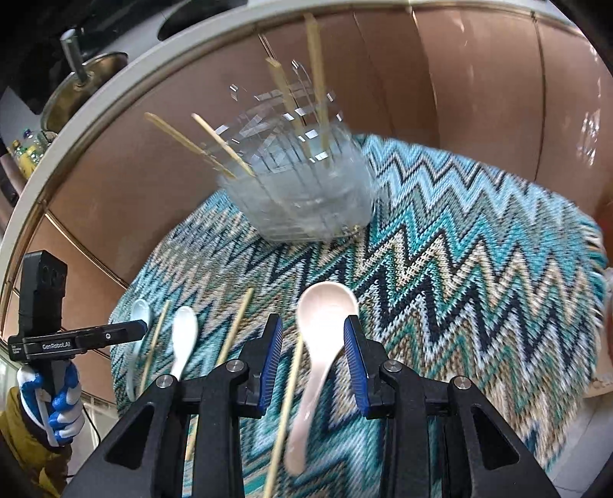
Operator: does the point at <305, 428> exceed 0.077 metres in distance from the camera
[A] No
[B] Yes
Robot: B
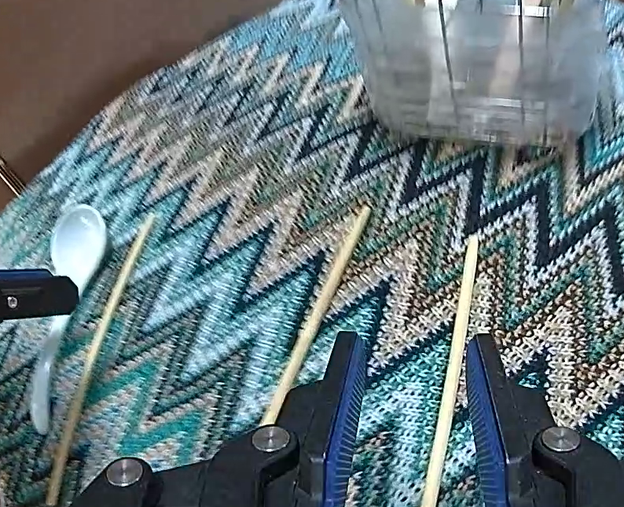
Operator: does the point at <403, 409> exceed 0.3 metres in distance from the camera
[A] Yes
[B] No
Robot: B
